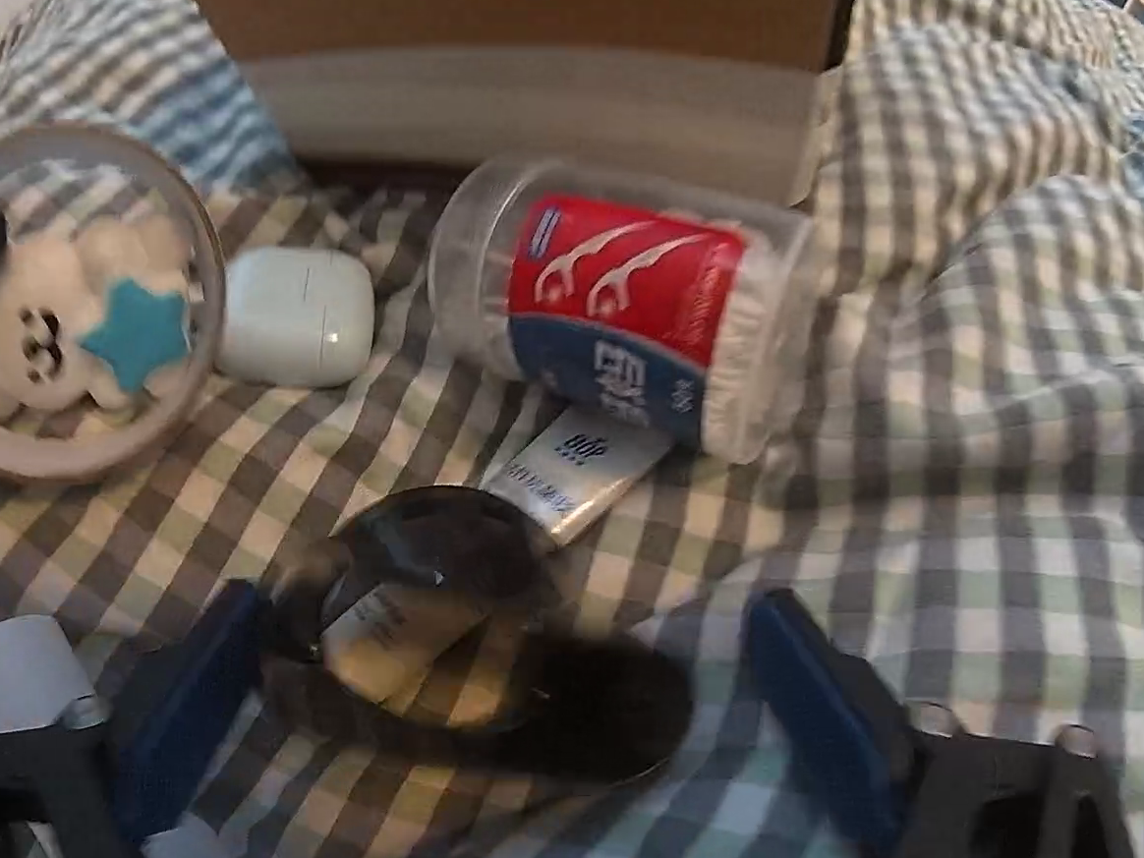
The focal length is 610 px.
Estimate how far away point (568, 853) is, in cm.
9.3
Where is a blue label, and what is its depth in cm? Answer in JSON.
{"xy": [597, 367], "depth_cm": 13.1}
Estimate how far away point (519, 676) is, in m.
0.122
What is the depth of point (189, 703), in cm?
7.0
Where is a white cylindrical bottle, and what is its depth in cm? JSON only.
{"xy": [651, 300], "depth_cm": 11.7}
